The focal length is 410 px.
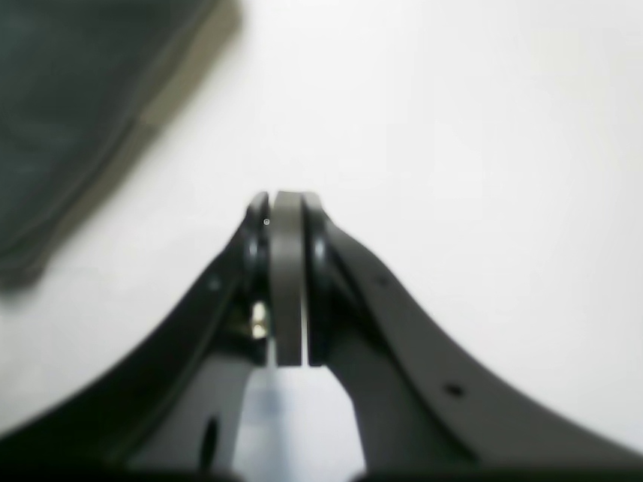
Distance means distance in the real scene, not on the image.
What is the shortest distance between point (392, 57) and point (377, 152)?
36mm

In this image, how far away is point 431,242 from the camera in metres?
0.186

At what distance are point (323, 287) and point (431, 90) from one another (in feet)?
0.365

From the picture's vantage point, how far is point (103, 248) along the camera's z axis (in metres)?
0.166

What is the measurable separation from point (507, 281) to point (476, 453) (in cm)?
16.6

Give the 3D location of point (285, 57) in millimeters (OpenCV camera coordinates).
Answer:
(-14, -68, 154)

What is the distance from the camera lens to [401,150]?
0.562 feet

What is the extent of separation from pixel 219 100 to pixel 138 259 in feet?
0.243

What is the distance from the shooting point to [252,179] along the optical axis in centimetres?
16.6

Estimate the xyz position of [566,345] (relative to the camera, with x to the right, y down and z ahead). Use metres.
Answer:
(0.123, 0.053, 0.215)

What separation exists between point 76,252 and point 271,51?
11.3cm

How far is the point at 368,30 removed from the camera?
0.156 m

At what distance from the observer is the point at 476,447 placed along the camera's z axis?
0.048 meters

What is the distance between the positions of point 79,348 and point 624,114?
0.840 feet

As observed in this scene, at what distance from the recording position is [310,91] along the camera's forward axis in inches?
6.27

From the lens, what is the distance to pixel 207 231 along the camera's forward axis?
17.0cm

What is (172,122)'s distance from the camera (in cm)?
15.5

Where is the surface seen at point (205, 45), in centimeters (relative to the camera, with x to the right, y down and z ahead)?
(-4.2, -7.1, 14.8)
